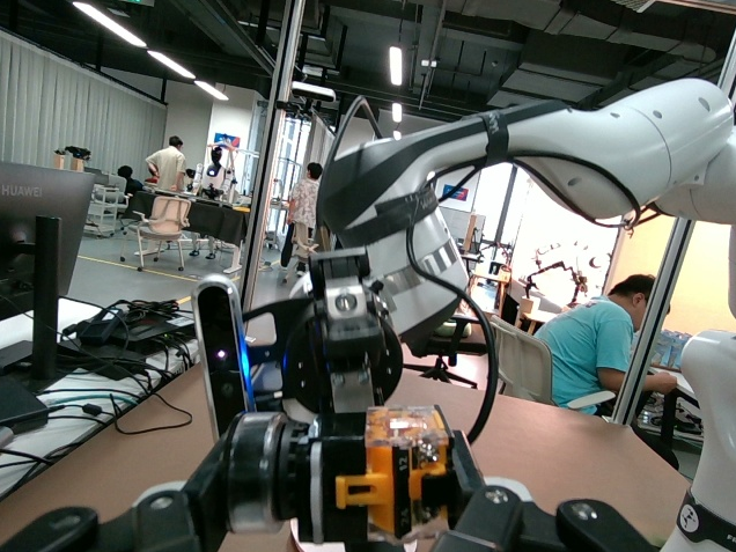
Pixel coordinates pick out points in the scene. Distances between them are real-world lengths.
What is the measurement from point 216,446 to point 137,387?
0.974 m

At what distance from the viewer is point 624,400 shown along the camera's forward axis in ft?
4.716

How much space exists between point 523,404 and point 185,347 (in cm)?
100.5

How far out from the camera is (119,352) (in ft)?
3.542

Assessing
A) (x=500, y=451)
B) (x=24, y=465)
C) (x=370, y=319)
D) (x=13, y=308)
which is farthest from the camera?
(x=500, y=451)

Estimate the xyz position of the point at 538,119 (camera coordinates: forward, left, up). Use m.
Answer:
(0.447, -0.171, 0.157)

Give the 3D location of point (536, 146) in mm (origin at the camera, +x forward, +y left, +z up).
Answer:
(447, -169, 130)

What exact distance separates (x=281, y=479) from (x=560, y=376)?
2148mm

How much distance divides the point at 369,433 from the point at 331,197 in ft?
1.053

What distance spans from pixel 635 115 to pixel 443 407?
0.927 meters

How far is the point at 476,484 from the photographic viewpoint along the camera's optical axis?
118 millimetres

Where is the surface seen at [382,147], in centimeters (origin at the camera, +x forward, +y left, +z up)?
(42.5, -1.4, 12.1)

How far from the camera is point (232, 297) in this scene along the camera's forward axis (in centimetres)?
27.4

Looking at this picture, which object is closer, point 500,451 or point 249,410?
point 249,410

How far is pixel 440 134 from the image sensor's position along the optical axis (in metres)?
0.434

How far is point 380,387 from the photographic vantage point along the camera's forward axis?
28.3cm

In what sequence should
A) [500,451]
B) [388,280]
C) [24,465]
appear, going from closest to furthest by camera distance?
1. [388,280]
2. [24,465]
3. [500,451]

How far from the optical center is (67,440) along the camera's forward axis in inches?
29.49

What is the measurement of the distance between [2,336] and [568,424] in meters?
1.490

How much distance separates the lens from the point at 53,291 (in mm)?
912

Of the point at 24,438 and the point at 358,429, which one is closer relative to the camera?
the point at 358,429

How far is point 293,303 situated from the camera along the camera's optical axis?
0.312 meters

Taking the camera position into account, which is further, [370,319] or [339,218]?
[339,218]
